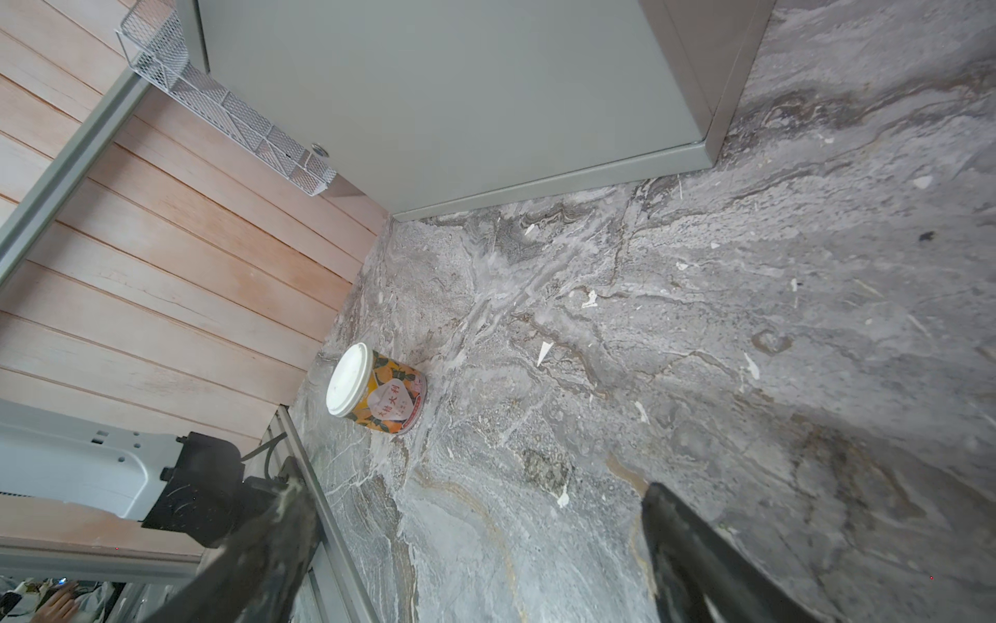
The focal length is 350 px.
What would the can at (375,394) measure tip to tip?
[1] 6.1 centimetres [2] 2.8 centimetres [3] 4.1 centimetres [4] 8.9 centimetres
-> 4
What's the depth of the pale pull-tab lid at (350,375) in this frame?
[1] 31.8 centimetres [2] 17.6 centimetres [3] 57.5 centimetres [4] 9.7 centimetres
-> 1
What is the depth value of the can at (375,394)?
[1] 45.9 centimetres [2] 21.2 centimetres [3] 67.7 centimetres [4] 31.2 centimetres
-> 4
